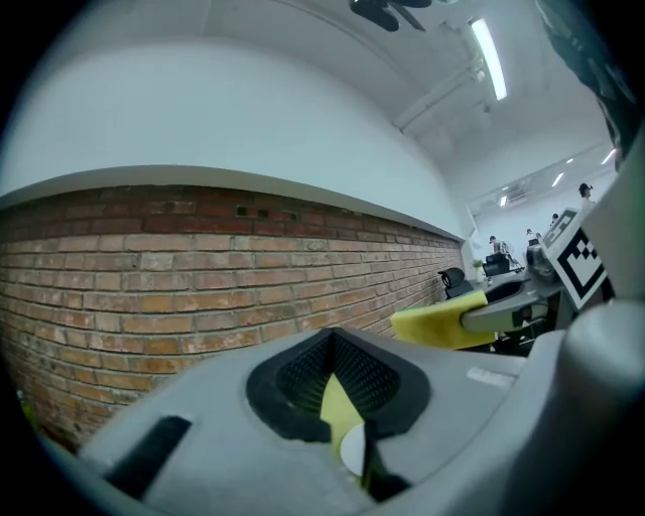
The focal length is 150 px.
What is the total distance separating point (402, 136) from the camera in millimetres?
1427

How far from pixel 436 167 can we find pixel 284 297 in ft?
10.80

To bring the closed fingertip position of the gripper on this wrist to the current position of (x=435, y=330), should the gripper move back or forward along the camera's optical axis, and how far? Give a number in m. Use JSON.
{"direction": "forward", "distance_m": 0.066}

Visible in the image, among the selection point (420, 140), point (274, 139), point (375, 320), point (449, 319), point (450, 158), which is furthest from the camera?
point (450, 158)

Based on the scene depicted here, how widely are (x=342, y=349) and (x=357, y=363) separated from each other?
19 millimetres

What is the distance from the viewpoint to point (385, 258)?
2.713 feet

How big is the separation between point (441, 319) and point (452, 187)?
10.946ft

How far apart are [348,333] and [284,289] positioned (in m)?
0.43

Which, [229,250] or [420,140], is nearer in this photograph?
[229,250]

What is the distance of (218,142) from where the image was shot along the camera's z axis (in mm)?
330

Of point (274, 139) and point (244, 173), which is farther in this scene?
point (274, 139)

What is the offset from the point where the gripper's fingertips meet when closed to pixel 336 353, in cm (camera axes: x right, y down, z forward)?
(0.0, 1.5, -1.4)

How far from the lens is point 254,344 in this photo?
395 mm

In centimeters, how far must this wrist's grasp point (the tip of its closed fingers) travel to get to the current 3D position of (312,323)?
44.8

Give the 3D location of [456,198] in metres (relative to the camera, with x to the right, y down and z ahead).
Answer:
(2.416, -1.076, 2.200)

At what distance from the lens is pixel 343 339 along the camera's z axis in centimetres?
9.3

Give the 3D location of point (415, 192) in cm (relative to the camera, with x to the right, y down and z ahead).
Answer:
(70.1, -49.1, 103.0)

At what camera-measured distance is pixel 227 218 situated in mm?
437

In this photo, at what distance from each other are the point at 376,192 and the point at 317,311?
1.975ft

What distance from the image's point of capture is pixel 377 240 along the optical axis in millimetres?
824

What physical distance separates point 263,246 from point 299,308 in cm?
24.6

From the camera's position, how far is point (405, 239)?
1.01m

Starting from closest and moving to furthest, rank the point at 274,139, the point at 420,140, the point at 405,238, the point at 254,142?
the point at 254,142 < the point at 274,139 < the point at 405,238 < the point at 420,140

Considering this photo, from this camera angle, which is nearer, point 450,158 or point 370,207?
point 370,207

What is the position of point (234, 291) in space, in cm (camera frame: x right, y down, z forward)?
(-27.0, 10.6, 40.5)

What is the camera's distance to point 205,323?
0.34 metres

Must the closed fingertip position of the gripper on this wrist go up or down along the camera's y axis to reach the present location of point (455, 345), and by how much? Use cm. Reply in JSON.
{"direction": "down", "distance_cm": 7.3}
